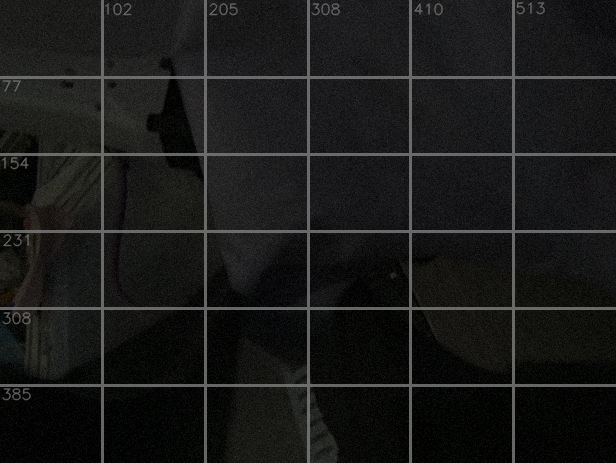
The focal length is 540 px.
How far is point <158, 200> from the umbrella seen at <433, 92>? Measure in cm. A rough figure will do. approx. 58 cm
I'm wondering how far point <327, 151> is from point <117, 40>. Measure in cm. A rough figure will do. approx. 64 cm
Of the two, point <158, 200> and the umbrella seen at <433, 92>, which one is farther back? point <158, 200>
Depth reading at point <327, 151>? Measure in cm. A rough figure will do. approx. 12 cm
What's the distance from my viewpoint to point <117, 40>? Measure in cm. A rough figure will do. approx. 67 cm
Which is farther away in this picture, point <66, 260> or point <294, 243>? point <66, 260>
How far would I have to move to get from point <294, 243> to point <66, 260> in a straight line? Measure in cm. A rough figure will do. approx. 76 cm
